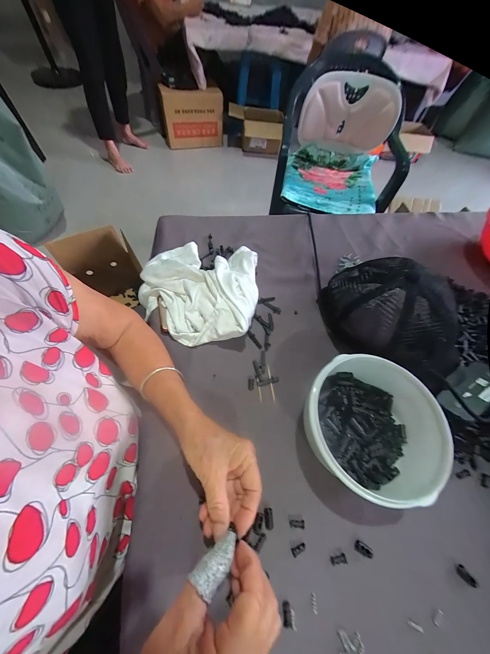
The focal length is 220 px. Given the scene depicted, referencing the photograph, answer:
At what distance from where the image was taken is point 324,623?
232 millimetres

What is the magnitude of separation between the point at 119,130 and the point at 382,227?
1891mm

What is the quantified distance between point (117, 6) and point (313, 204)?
1680 mm

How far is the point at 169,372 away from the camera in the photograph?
0.300 m

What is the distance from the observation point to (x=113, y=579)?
266mm

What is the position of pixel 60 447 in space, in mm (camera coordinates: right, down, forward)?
(-155, 101, 187)

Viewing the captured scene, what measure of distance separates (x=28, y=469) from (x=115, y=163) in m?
1.777

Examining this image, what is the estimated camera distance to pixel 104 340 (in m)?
0.292

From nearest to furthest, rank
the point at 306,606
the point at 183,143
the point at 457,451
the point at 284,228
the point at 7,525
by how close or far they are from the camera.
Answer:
the point at 7,525 → the point at 306,606 → the point at 457,451 → the point at 284,228 → the point at 183,143

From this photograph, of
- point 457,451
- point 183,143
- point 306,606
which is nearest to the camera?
point 306,606

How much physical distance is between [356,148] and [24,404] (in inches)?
47.14

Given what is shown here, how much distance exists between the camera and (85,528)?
20.7 centimetres

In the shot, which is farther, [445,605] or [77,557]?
[445,605]

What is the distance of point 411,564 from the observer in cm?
25.7

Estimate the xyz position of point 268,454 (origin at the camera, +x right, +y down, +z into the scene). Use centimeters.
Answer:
(3.3, 17.9, 31.2)

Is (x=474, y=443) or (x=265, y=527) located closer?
(x=265, y=527)

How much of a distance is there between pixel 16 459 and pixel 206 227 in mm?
475

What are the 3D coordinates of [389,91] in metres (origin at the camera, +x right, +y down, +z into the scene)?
(0.463, -0.753, 0.711)

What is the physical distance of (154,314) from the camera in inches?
15.75

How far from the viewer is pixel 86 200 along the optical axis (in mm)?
1515

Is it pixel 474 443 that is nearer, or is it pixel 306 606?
pixel 306 606

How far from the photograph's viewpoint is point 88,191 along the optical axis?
1.515 meters

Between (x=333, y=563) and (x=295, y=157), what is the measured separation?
118.1cm
